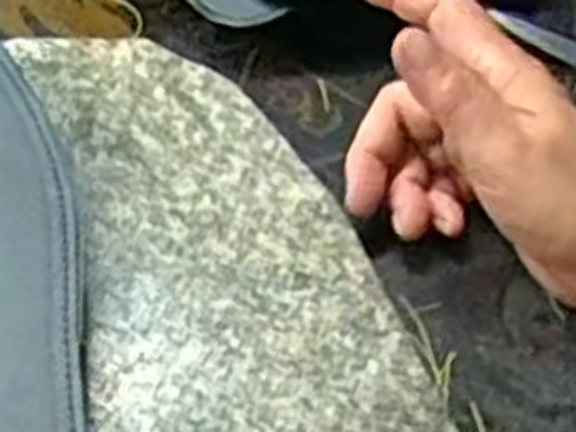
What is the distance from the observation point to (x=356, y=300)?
41.7cm

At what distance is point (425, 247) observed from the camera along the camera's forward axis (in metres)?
0.455

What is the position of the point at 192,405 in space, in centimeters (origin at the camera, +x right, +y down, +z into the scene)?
(-3.3, 6.4, 38.5)

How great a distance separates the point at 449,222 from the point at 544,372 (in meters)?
0.067

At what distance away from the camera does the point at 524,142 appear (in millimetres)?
400

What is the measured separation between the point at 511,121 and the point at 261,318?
0.109 meters

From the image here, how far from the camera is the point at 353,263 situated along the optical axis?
16.80 inches

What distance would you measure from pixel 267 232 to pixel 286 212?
13 mm

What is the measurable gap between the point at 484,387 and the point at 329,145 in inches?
5.05

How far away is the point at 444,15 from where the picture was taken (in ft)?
1.403

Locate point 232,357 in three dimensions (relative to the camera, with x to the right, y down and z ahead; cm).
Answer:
(-1.9, 4.9, 39.7)

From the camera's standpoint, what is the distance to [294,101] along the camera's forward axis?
1.654 ft

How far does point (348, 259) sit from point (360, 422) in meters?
0.068

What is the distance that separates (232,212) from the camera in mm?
439

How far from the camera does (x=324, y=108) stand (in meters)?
0.502

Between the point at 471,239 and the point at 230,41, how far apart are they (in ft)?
0.462

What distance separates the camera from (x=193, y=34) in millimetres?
522

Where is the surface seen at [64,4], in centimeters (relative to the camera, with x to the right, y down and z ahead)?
(-10.4, -9.8, 53.4)
